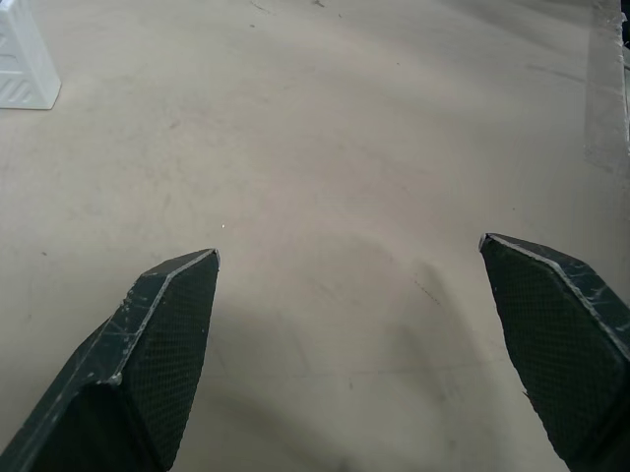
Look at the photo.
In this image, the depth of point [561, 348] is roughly 68 mm.
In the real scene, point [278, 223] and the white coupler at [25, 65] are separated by 103 mm, point to point.
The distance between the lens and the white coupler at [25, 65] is 131 mm.
